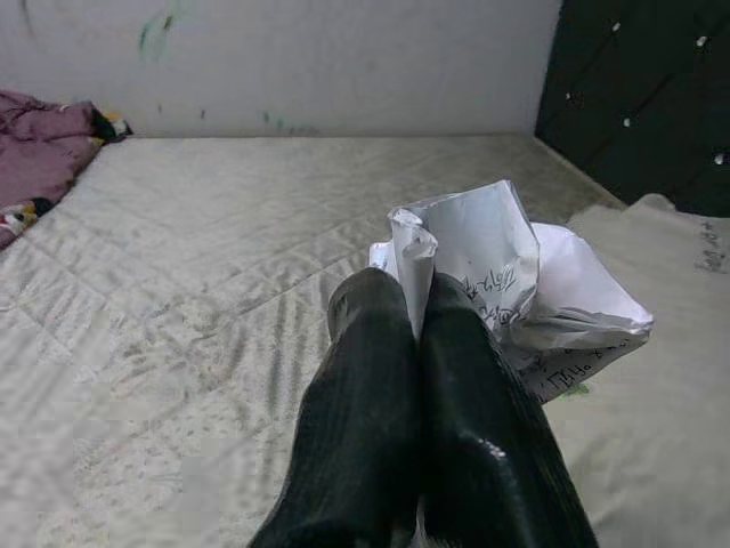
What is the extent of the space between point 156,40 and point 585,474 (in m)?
1.35

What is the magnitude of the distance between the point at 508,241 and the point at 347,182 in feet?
3.34

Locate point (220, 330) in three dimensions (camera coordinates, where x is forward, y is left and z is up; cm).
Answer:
(66.8, 20.7, -8.5)

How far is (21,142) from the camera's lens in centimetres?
115.7

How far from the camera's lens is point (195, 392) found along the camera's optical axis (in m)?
0.57

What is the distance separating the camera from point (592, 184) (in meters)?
1.12

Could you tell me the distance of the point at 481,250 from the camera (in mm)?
107

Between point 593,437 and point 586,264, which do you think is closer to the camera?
point 586,264

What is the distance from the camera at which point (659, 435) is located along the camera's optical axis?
0.40 m

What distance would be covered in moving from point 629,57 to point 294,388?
99.4cm

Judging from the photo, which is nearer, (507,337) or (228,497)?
(507,337)

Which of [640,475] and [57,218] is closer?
[640,475]

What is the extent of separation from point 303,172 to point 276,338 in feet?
1.93

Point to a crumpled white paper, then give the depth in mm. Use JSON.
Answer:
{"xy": [508, 281], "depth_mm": 104}

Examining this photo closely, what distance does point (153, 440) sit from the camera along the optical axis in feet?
1.70

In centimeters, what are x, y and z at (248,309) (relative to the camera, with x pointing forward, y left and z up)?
(70.8, 17.8, -5.9)

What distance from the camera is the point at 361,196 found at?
1.04m

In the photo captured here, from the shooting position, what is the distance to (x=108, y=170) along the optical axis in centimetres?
112.5
